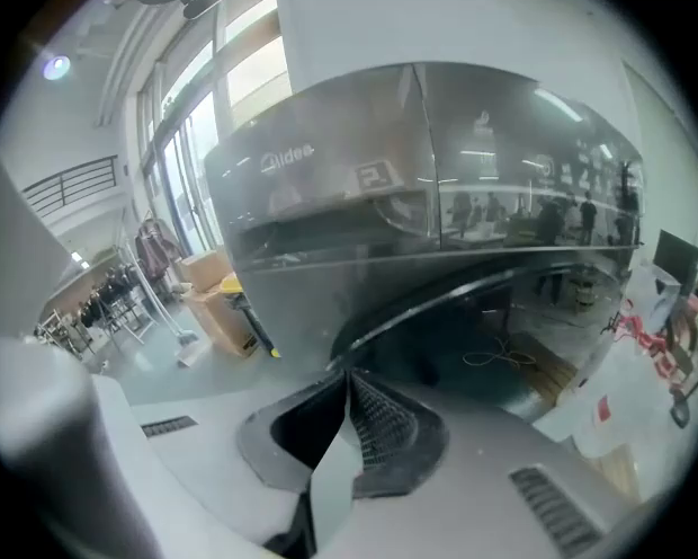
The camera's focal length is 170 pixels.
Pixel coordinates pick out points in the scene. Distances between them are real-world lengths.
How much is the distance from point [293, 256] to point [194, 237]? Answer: approx. 278.0 centimeters
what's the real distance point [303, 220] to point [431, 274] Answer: approx. 10.3 centimeters
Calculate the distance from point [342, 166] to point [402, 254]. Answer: approx. 7.1 centimeters
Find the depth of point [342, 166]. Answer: approx. 9.8 centimeters
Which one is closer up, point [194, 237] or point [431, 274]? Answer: point [431, 274]
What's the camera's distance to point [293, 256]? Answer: approx. 14.1 centimeters
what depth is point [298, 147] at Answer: approx. 9.8 centimeters
